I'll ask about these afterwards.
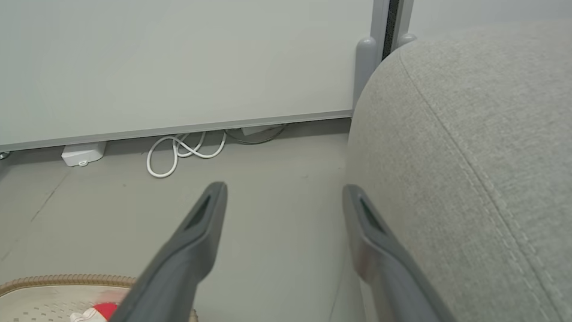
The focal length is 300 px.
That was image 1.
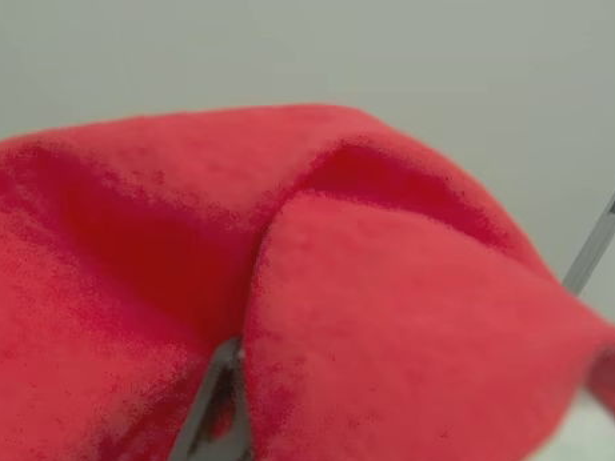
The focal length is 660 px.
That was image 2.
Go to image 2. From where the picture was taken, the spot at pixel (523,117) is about 86.1 centimetres away.
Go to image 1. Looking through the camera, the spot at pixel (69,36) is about 56.4 centimetres away.
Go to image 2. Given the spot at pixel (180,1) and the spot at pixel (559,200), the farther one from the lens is the spot at pixel (559,200).
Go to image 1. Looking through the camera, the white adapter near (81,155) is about 74.9 centimetres away.
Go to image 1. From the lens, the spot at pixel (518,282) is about 12.2 centimetres away.
